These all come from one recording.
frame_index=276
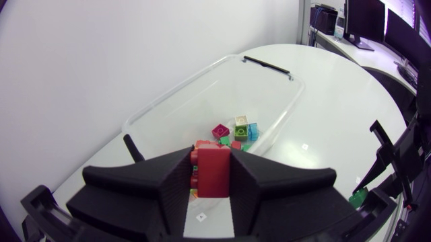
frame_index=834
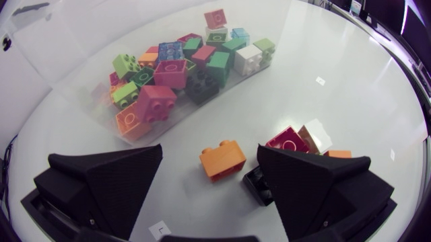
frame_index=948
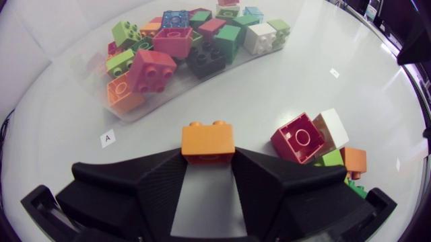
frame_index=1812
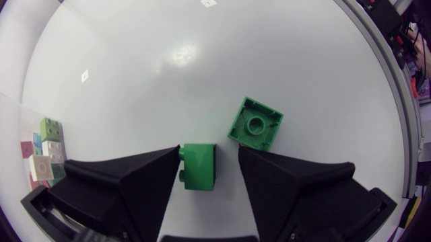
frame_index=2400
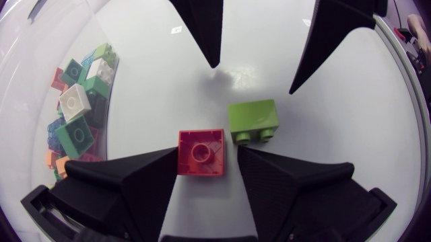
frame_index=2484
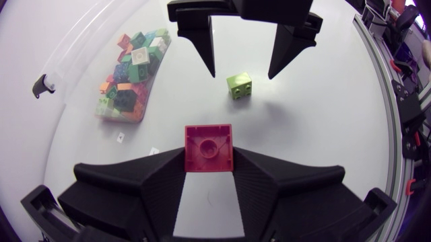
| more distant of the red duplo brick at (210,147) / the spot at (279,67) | The spot at (279,67) |
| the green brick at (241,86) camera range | 204 millimetres |
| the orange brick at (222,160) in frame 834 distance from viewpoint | 109 millimetres |
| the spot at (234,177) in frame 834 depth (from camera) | 128 millimetres |
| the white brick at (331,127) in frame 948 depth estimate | 88 millimetres |
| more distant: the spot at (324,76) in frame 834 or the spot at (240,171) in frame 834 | The spot at (324,76) in frame 834 |
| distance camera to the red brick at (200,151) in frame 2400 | 105 millimetres |
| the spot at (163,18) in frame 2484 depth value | 263 millimetres |
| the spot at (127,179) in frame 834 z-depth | 58 millimetres |
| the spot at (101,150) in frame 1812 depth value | 135 millimetres |
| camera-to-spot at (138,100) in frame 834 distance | 109 millimetres |
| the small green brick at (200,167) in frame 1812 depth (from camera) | 96 millimetres |
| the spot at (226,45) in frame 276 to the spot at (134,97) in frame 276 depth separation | 195 millimetres |
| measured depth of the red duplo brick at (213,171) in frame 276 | 84 millimetres |
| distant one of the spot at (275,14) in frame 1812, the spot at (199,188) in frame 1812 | The spot at (275,14) in frame 1812 |
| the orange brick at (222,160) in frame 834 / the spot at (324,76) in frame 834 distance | 222 millimetres |
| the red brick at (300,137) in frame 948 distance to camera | 101 millimetres |
